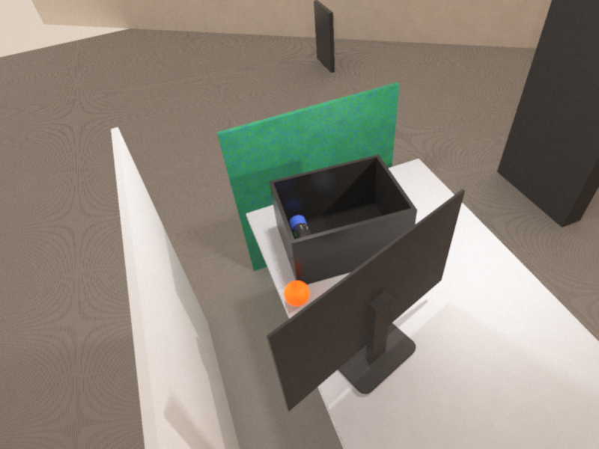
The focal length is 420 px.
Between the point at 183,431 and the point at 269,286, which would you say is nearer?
the point at 183,431

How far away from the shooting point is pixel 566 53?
1.94 m

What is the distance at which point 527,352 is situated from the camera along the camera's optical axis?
1.18m

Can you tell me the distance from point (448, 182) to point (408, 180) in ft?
3.35

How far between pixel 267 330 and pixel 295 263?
0.81m

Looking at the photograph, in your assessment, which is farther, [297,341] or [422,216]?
[422,216]

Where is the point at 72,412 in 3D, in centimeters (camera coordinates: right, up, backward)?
(-97.3, -80.6, -181.5)

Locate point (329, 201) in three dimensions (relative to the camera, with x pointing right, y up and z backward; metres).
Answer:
(0.110, 0.085, -1.575)

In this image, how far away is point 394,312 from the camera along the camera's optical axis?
3.817 ft

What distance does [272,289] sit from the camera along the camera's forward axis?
2.17 metres

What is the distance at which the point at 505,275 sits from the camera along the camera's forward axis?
1.36 metres

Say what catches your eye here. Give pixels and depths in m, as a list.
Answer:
- monitor (365,313): 1.030 m

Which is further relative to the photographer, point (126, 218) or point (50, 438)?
point (50, 438)

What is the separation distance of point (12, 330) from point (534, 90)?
2915 millimetres

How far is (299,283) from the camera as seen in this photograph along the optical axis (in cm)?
132.0

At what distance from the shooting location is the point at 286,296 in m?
1.31

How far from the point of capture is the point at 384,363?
1184 millimetres

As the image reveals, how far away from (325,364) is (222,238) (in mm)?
1520
